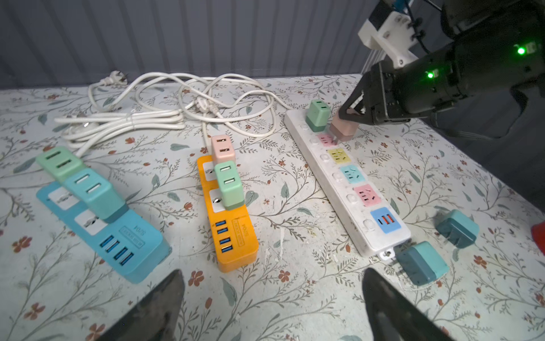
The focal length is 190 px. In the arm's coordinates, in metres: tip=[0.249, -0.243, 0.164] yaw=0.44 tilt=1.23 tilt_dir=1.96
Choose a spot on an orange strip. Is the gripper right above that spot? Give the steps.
Orange strip: at (233, 236)
Going straight down, the gripper lands at: (250, 326)
Gap right in the picture ~ -0.029 m
Gap up in the picture ~ 0.077 m
Picture right, in the arm's axes = (cos(yaw), sin(yaw)) = (cos(0.44), sin(0.44)) = (0.905, 0.426)
Picture up, in the arm's axes = (-sin(yaw), cos(yaw)) = (-0.426, 0.905)
Move = gap right * picture right + gap up * picture up = -0.029 * (0.905, 0.426) + 0.077 * (-0.426, 0.905) = (-0.059, 0.057) m
Goal = tip + move = (0.249, -0.243) + (-0.059, 0.057) = (0.190, -0.186) m
Distance to move = sqrt((-0.059)**2 + 0.057**2) = 0.082 m
Lined up (within 0.02 m)? 0.082 >= 0.02, so no
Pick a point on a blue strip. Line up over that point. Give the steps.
Blue strip: at (118, 233)
Going straight down, the gripper lands at: (250, 326)
Gap right in the picture ~ -0.153 m
Gap up in the picture ~ 0.071 m
Picture right, in the arm's axes = (cos(yaw), sin(yaw)) = (cos(0.44), sin(0.44)) = (0.905, 0.426)
Picture up, in the arm's axes = (-sin(yaw), cos(yaw)) = (-0.426, 0.905)
Move = gap right * picture right + gap up * picture up = -0.153 * (0.905, 0.426) + 0.071 * (-0.426, 0.905) = (-0.169, -0.001) m
Goal = tip + move = (0.249, -0.243) + (-0.169, -0.001) = (0.080, -0.244) m
Distance to move = sqrt((-0.169)**2 + (-0.001)**2) = 0.169 m
Lined up before moving (within 0.02 m)? 0.169 >= 0.02, so no
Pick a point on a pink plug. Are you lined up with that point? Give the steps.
Pink plug: at (343, 130)
Going straight down, the gripper lands at: (250, 326)
Gap right in the picture ~ 0.136 m
Gap up in the picture ~ 0.244 m
Picture right, in the arm's axes = (cos(yaw), sin(yaw)) = (cos(0.44), sin(0.44)) = (0.905, 0.426)
Picture up, in the arm's axes = (-sin(yaw), cos(yaw)) = (-0.426, 0.905)
Move = gap right * picture right + gap up * picture up = 0.136 * (0.905, 0.426) + 0.244 * (-0.426, 0.905) = (0.019, 0.279) m
Goal = tip + move = (0.249, -0.243) + (0.019, 0.279) = (0.268, 0.036) m
Distance to move = sqrt(0.019**2 + 0.279**2) = 0.280 m
Lined up (within 0.02 m)? 0.280 >= 0.02, so no
